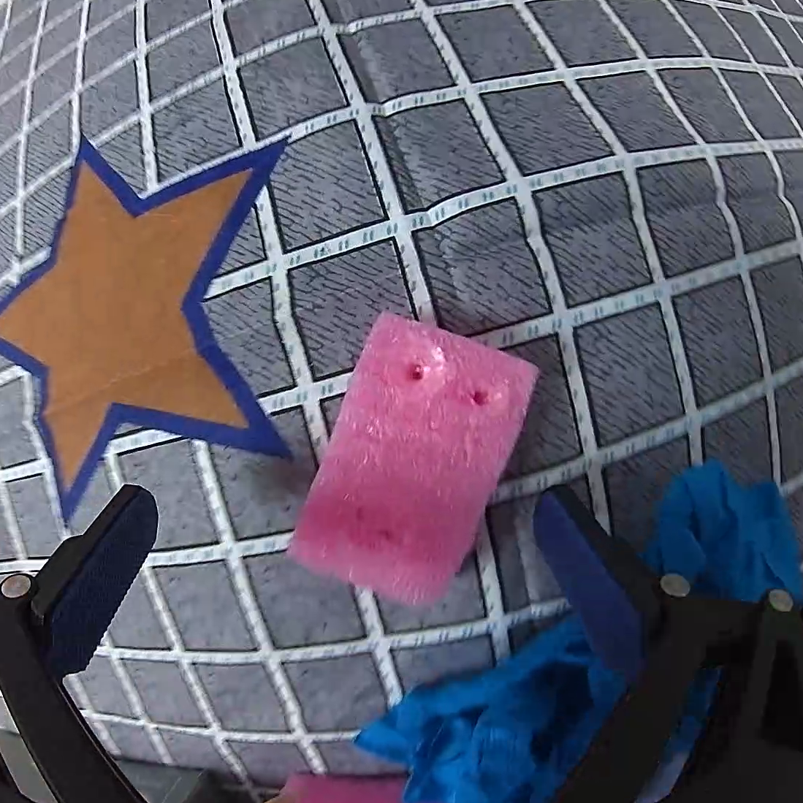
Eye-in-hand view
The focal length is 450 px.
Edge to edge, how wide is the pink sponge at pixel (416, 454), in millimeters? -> About 42 millimeters
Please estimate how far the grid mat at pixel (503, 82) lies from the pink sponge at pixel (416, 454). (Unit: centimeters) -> About 12.3 centimeters
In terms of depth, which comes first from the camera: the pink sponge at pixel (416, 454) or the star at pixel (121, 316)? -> The pink sponge
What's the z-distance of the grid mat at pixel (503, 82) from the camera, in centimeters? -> About 12.3 centimeters
